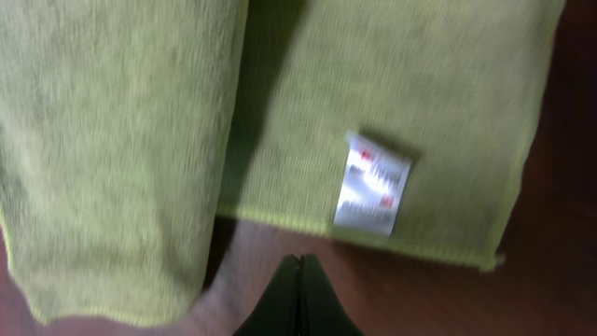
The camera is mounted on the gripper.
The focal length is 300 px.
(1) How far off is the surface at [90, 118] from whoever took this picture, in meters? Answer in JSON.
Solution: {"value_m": 0.106}
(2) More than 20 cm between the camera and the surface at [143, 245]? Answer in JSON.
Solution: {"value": false}
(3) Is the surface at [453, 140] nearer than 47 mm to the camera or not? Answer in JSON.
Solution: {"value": false}
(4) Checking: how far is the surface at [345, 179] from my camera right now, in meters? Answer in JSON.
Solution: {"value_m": 0.110}
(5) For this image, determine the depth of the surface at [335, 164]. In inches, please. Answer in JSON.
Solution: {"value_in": 4.3}
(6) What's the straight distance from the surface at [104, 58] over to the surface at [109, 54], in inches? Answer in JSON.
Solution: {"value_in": 0.1}
